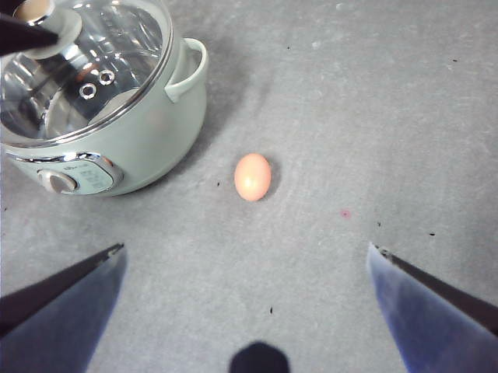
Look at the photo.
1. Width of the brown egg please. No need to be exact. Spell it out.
Forty-one millimetres
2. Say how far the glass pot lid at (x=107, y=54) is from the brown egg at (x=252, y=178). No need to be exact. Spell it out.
Two hundred forty-nine millimetres
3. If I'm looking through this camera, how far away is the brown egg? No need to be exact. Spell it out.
Three hundred ninety-one millimetres
